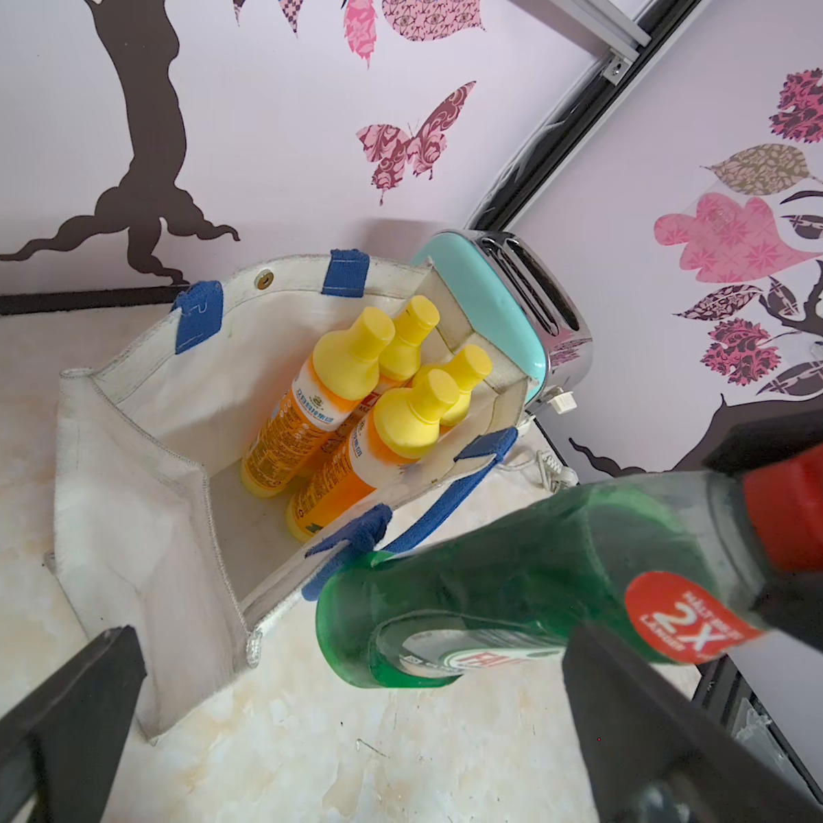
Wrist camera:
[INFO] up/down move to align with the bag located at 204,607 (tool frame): down by 3.6 in
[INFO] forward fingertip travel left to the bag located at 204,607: 3.4 in
